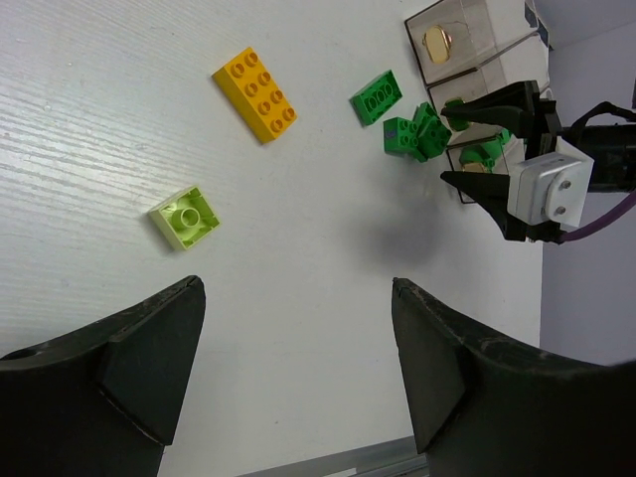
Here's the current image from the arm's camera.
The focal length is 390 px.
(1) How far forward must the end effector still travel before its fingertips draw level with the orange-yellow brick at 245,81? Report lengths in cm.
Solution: 18.9 cm
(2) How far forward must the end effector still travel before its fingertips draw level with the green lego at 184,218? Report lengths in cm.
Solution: 9.6 cm
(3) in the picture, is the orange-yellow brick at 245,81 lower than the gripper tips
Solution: no
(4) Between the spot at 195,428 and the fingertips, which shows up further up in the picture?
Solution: the fingertips
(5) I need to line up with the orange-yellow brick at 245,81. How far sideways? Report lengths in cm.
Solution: left by 4.3 cm
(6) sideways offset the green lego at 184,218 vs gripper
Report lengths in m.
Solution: left by 0.080 m
